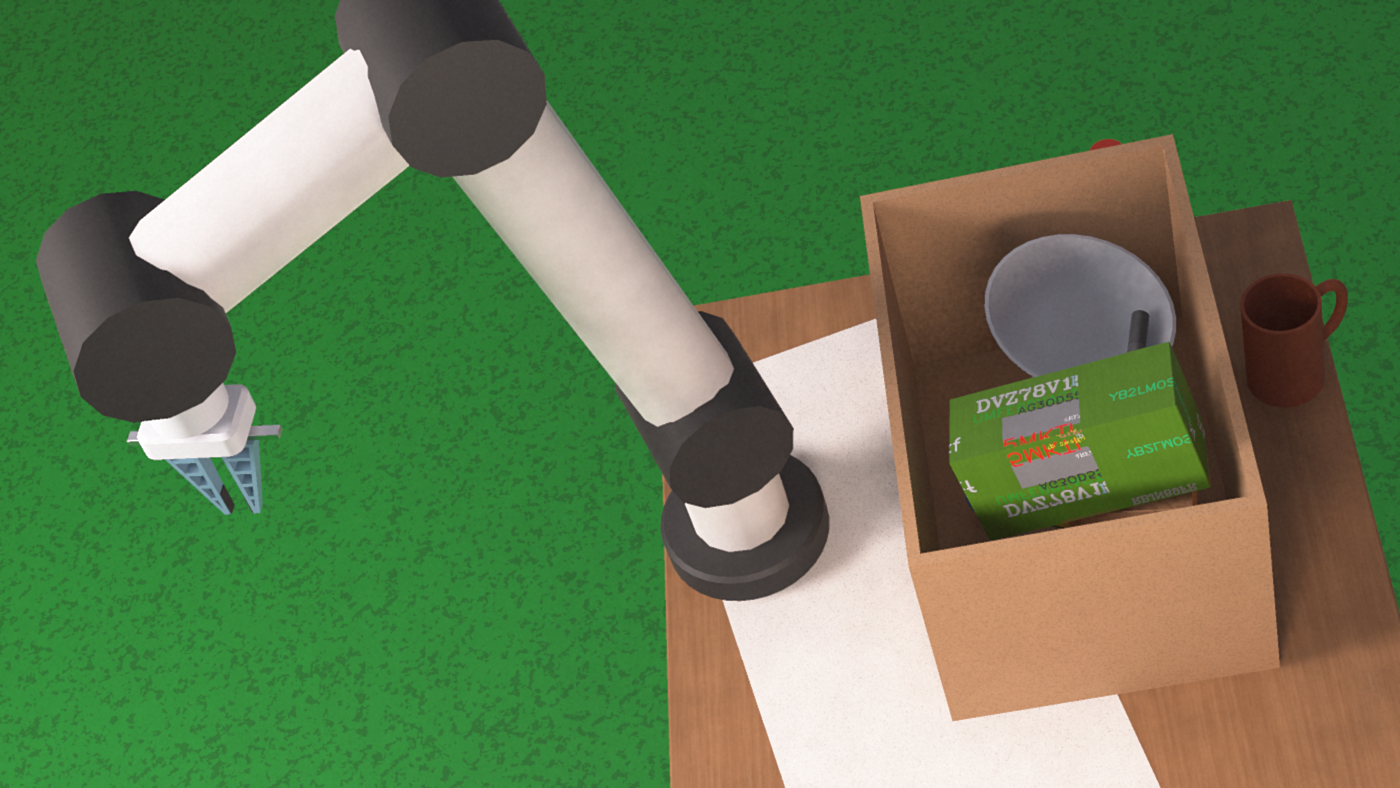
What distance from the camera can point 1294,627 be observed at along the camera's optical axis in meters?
1.89

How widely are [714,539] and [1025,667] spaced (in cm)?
30.3

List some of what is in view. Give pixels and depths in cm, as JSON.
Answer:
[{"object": "battery", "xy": [1138, 330], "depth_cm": 191.7}, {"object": "box", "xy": [1078, 442], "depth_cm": 174.0}]

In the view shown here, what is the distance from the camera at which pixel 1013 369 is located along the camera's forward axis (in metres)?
2.12

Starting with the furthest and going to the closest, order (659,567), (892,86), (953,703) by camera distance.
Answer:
(892,86) > (659,567) > (953,703)

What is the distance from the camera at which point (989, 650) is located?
183.4cm

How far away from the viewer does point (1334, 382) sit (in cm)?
203.2

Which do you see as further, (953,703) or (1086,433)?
(953,703)

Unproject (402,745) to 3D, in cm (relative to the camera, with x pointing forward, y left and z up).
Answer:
(316.6, 39.4, -46.6)

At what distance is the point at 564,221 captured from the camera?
1.68 meters

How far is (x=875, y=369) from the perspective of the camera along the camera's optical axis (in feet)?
7.07

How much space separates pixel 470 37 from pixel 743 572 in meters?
0.64

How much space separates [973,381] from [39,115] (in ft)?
8.29

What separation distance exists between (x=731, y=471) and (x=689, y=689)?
7.96 inches

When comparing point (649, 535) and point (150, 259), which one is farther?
point (649, 535)

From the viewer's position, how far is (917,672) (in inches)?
76.63

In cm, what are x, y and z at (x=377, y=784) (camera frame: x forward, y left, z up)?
(313.6, 42.4, -51.3)

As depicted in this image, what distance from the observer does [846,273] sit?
350.9 centimetres
